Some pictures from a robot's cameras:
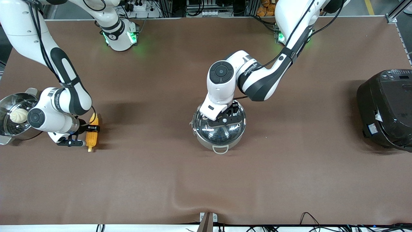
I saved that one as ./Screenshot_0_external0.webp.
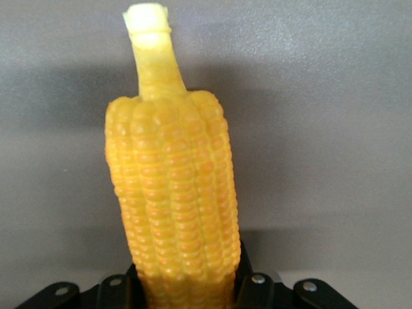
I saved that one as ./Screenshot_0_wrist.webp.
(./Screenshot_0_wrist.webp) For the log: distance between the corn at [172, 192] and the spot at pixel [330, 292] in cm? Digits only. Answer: 6.8
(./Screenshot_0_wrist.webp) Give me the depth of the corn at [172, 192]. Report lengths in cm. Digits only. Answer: 10.5
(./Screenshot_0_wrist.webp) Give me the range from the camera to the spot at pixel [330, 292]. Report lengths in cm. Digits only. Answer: 10.3
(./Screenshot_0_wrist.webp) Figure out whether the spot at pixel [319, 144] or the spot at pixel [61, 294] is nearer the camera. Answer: spot at pixel [61, 294]
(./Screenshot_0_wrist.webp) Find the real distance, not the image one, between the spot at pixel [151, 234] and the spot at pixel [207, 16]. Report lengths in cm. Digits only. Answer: 9.2
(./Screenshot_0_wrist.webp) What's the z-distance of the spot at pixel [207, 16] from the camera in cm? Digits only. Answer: 12.0
